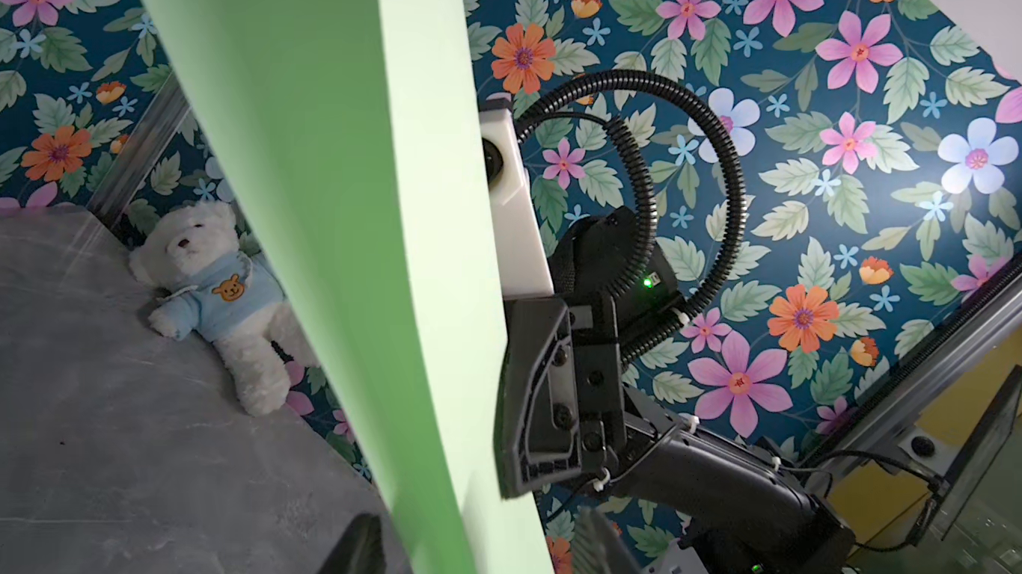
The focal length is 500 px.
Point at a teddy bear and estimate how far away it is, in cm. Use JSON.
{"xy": [227, 296], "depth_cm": 70.5}
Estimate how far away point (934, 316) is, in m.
0.657
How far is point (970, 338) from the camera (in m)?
0.632
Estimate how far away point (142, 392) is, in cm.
59.3
